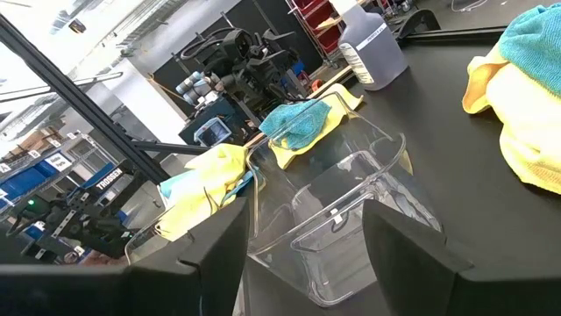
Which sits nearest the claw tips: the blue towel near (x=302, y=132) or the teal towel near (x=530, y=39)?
The blue towel.

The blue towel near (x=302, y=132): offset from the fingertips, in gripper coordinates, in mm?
17 millimeters right, 39 millimeters down, 258 millimeters forward.

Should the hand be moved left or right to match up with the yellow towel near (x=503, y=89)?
Right.

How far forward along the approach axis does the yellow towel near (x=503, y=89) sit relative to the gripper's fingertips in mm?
211 millimeters.

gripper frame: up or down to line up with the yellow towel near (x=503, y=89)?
Up.

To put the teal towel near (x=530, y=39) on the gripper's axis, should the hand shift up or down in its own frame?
Up.

